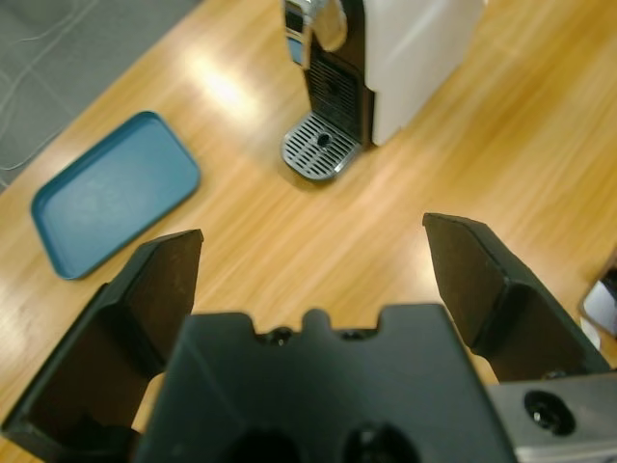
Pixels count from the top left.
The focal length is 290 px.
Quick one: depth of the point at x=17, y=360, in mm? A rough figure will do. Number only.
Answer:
359
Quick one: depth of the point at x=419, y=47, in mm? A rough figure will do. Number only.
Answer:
267
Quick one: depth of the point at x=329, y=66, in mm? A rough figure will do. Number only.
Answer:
269
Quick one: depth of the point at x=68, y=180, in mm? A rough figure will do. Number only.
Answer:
420
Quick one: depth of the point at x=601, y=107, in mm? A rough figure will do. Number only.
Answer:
340
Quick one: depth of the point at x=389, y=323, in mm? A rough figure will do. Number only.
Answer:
55
